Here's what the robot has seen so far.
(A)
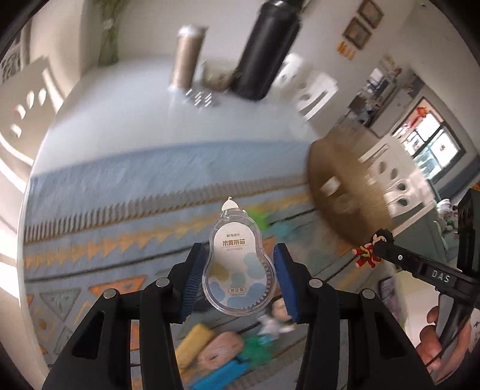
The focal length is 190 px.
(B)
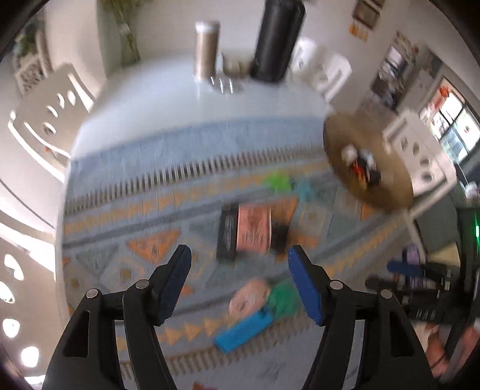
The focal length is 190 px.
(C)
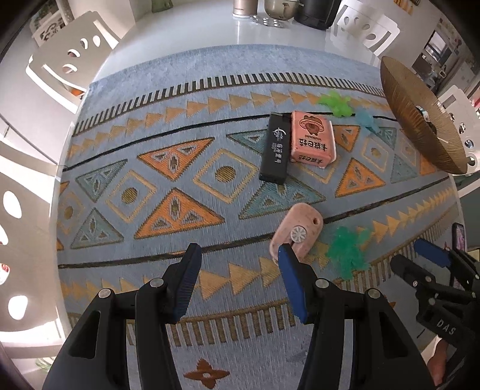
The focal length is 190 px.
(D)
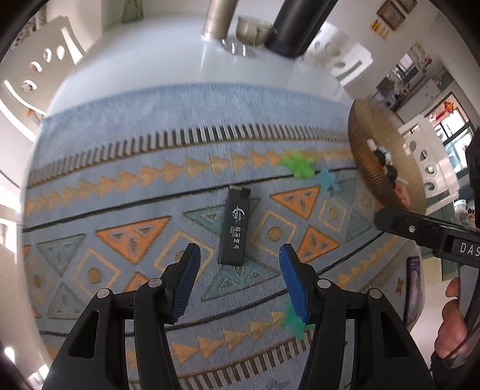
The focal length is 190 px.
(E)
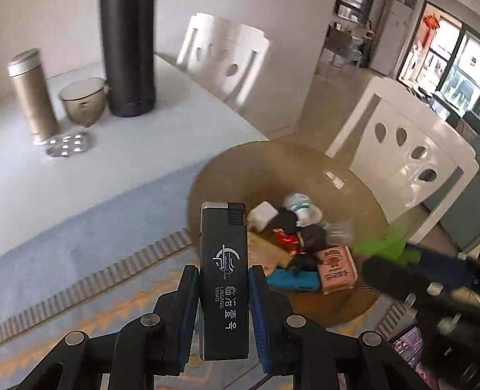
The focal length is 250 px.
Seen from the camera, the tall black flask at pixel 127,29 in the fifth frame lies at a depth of 13.1 inches.
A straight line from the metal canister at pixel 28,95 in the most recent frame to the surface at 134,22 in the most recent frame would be 9.2 inches long.
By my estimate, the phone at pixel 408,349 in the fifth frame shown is 9.5 inches from the camera.
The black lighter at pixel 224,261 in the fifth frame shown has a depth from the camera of 4.6 inches.
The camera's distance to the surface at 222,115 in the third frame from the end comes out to 7.5 inches.
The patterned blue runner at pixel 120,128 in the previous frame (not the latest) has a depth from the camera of 7.4 inches.
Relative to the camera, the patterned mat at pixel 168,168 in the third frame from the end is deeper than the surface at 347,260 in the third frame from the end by 1.3 inches.
